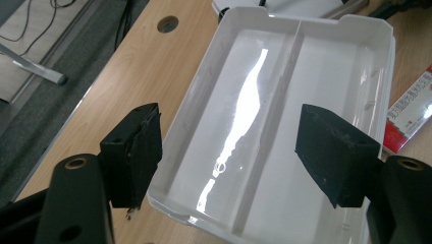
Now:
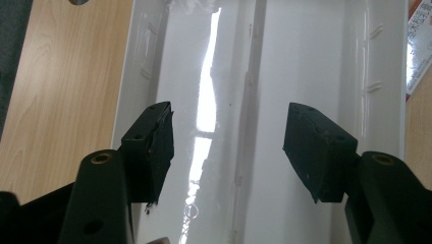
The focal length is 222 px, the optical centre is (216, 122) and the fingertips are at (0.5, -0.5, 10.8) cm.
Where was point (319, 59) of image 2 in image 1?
[333, 84]
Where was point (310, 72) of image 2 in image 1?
[325, 91]
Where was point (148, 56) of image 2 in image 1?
[216, 62]
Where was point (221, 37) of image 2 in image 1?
[268, 59]
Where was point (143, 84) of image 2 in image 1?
[207, 78]
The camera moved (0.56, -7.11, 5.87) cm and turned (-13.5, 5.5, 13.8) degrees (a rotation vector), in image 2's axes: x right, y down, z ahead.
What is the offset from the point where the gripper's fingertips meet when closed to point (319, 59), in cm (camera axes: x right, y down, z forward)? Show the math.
Same point in image 1: (333, 84)
Lens distortion: small
With the camera's turn undone = (333, 84) rotated by (13.5, -5.5, -13.8) degrees = (297, 4)
Parallax in y = 4 - 59 = -55 px
Pixels from centre = 4 - 122 = -118 px
Depth = (focal length * move down - pixels from centre * move ahead) / parallax = (222 * (-7.11) - (-118) * 5.87) / (-55) = (-1578.42 - (-692.66)) / (-55) = -885.76 / (-55) = 16.1 cm
Right of the camera = (x - centre x) * depth / focal length = (319 - 216) * 16.1 / 222 = 7.5 cm
Down from the camera = (y - centre y) * depth / focal length = (59 - 122) * 16.1 / 222 = -4.6 cm
Offset = (right, down, depth) - fingertips = (7.5, -4.6, 16.1) - (0.5, -0.5, 10.8) = (7.0, -4.1, 5.3) cm
If I closed now, would that point be between the fingertips? no
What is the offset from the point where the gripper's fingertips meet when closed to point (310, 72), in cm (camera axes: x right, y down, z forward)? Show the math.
Same point in image 1: (325, 91)
Lens distortion: small
With the camera's turn undone = (325, 91) rotated by (13.5, -5.5, -13.8) degrees = (290, 13)
Parallax in y = 13 - 72 = -59 px
Pixels from centre = 13 - 122 = -109 px
Depth = (focal length * move down - pixels from centre * move ahead) / parallax = (222 * (-7.11) - (-109) * 5.87) / (-59) = (-1578.42 - (-639.83)) / (-59) = -938.59 / (-59) = 15.9 cm
Right of the camera = (x - centre x) * depth / focal length = (310 - 216) * 15.9 / 222 = 6.7 cm
Down from the camera = (y - centre y) * depth / focal length = (72 - 122) * 15.9 / 222 = -3.6 cm
Offset = (right, down, depth) - fingertips = (6.7, -3.6, 15.9) - (0.5, -0.5, 10.8) = (6.2, -3.1, 5.1) cm
If I closed now, would that point be between the fingertips? no
